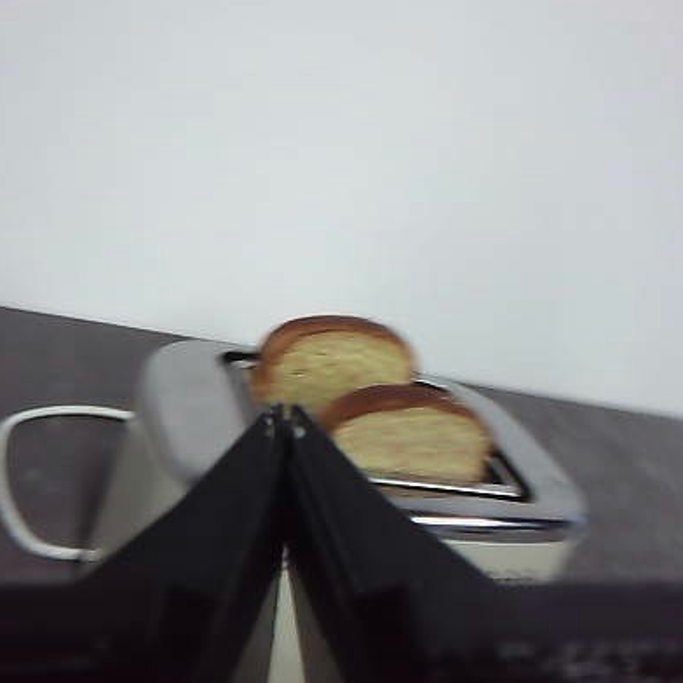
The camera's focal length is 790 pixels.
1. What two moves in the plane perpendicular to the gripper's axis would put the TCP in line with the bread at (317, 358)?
right: 2.0 cm and down: 13.4 cm
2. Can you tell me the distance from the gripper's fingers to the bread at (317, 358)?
32.5 cm
